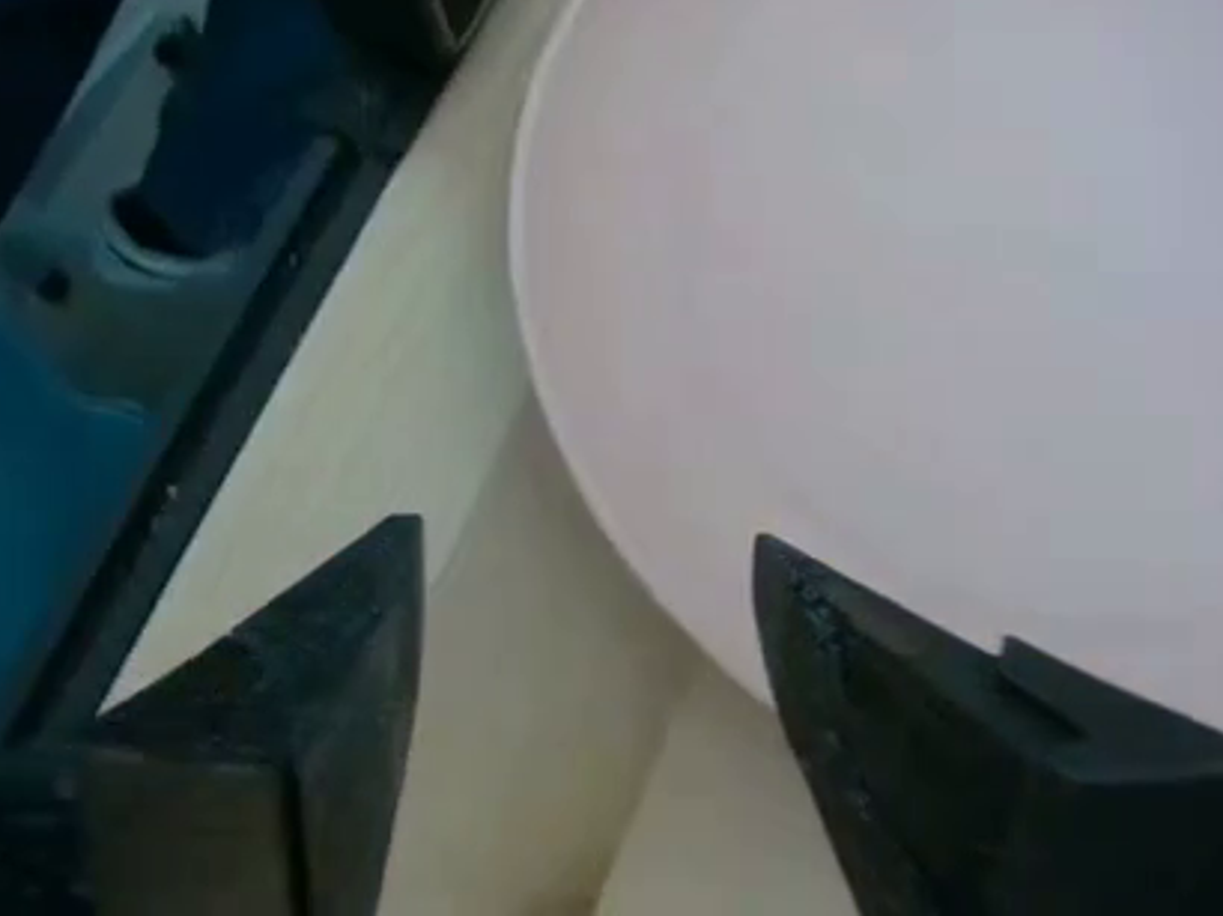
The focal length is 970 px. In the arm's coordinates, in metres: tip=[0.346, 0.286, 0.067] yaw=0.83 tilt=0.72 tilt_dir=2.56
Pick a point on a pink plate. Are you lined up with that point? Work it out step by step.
Pink plate: pixel (1018, 231)
Spot straight below the gripper: (592, 618)
Error right in the picture ≈ 0.083 m
Error up in the picture ≈ 0.071 m
Picture right, in the arm's axes = (cos(yaw), sin(yaw)) = (cos(0.83), sin(0.83)) = (0.675, 0.738)
Picture up, in the arm's axes = (-sin(yaw), cos(yaw)) = (-0.738, 0.675)
Move = error right * picture right + error up * picture up = 0.083 * (0.675, 0.738) + 0.071 * (-0.738, 0.675) = (0.004, 0.109) m
New position = tip + move = (0.346, 0.286) + (0.004, 0.109) = (0.350, 0.395) m
Length of the move = sqrt(0.004^2 + 0.109^2) = 0.109 m
Lined up (within 0.02 m)? 0.109 >= 0.02, so no
